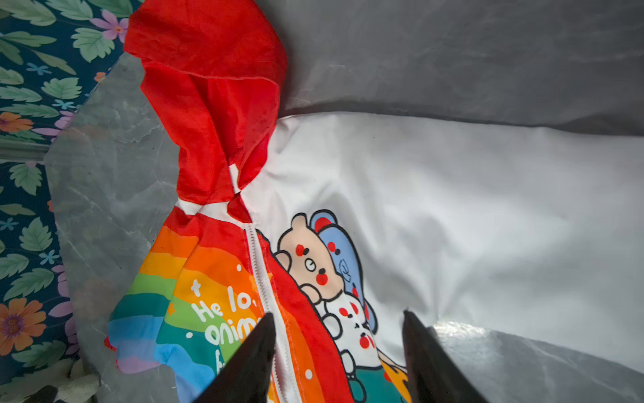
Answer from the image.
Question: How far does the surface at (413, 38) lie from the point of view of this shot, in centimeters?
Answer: 19.6cm

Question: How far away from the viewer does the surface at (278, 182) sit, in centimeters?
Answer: 24.7cm

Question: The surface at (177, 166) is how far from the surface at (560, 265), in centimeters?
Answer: 44.5cm

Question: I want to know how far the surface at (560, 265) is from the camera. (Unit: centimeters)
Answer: 15.6cm

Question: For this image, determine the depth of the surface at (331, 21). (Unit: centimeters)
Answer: 22.9cm

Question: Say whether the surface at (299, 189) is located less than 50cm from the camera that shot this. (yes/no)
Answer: yes

